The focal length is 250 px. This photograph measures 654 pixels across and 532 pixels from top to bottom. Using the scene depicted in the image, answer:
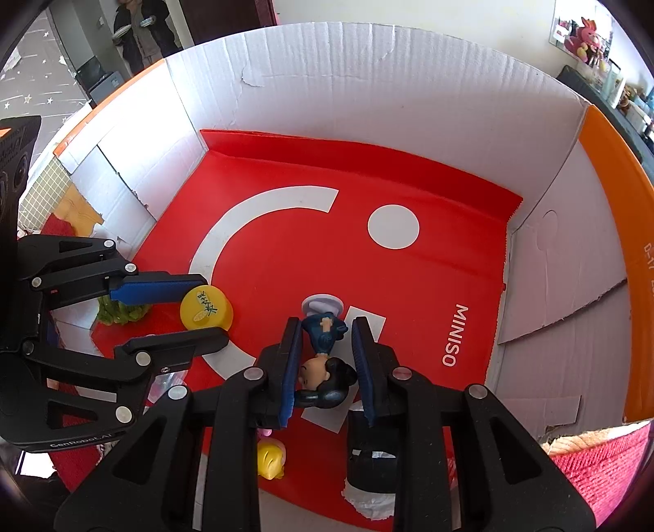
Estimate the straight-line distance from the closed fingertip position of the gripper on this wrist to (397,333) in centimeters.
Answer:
3.7

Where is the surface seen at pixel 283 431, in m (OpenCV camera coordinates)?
(-0.021, 0.085, 0.103)

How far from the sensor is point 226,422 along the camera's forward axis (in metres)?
0.055

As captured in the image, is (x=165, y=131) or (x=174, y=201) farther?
(x=174, y=201)

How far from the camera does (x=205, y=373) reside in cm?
12.1

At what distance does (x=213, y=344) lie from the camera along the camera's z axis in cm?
11.4

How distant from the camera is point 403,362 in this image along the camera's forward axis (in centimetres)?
11.5

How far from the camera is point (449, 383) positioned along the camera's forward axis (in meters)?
0.106

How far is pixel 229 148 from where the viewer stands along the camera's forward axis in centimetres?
19.1

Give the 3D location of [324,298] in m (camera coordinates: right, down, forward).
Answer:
(0.000, 0.018, 0.119)

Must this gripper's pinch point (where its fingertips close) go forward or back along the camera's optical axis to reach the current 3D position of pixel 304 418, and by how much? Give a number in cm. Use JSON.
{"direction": "back", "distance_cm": 2.3}

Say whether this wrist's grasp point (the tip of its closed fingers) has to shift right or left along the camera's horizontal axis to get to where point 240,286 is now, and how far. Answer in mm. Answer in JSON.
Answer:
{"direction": "left", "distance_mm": 51}

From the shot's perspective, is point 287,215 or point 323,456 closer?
point 323,456

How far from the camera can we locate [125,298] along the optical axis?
0.105 m

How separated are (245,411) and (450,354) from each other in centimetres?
10.2

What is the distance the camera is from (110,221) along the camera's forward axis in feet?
0.454

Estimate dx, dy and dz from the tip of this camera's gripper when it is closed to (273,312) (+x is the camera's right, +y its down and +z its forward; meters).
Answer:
(-0.029, -0.008, 0.006)

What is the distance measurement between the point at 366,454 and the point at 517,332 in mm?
95

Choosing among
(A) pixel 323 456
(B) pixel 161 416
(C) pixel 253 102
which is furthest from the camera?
(C) pixel 253 102

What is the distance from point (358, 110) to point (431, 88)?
0.152 ft

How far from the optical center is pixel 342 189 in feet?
0.549

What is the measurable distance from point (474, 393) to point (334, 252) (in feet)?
0.351

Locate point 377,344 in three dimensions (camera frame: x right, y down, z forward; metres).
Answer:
(0.021, 0.034, 0.096)

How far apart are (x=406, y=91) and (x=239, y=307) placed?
151 millimetres

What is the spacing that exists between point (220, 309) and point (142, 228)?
0.394 ft

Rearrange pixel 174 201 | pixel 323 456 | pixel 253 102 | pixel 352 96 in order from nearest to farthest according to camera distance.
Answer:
1. pixel 323 456
2. pixel 352 96
3. pixel 253 102
4. pixel 174 201

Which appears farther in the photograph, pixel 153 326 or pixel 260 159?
pixel 260 159
